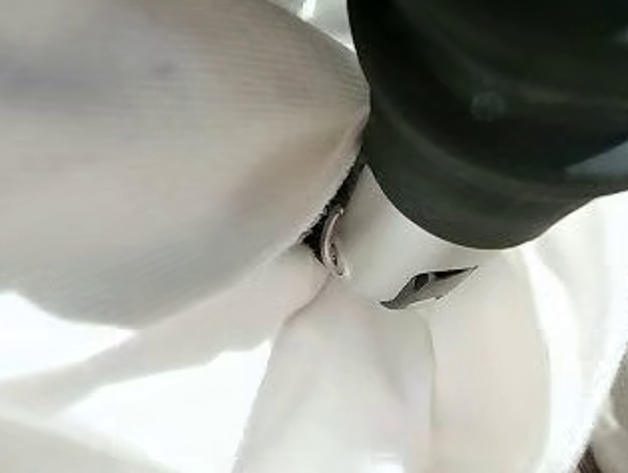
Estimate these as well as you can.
1. Check: pixel (x=547, y=62) nearer than 4 inches to camera?
Yes
2. Tell me how far into the scene pixel (x=547, y=156) sits, measured from the camera. No need to be exact. Spell it out.
Three inches
3. Depth to pixel (x=473, y=78), please. No need to be exact. Spell it out.
Three inches
